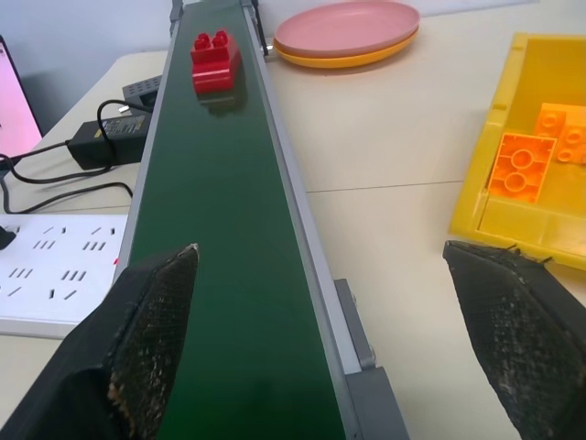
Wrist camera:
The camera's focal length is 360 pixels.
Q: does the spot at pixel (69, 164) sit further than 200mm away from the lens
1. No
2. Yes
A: 2.
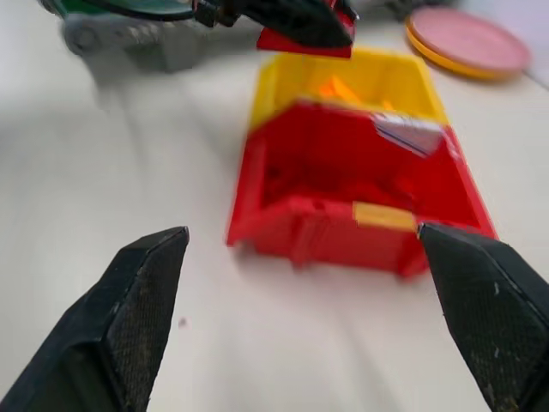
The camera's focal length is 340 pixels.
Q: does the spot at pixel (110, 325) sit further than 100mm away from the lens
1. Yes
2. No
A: 2.
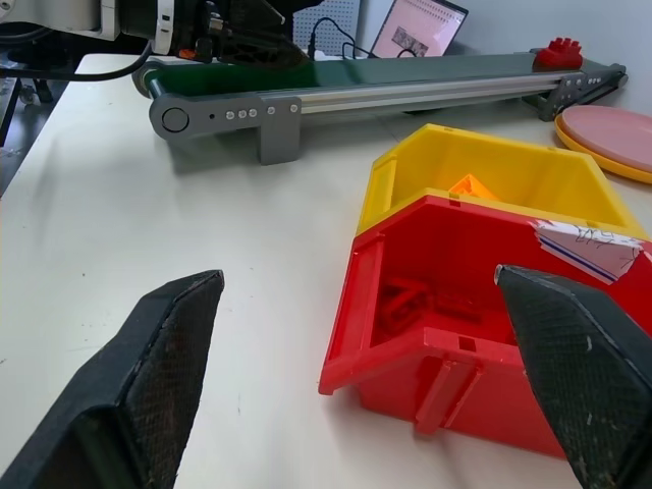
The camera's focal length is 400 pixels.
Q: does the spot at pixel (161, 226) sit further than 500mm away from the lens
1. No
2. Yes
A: 1.
